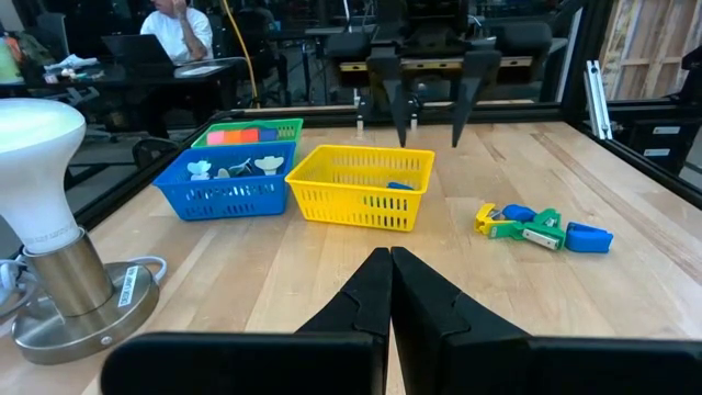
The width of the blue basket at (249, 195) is 14 cm.
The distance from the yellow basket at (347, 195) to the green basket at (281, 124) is 28 cm.
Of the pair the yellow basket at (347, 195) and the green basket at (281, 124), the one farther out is the green basket.
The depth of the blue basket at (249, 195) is 41 cm.
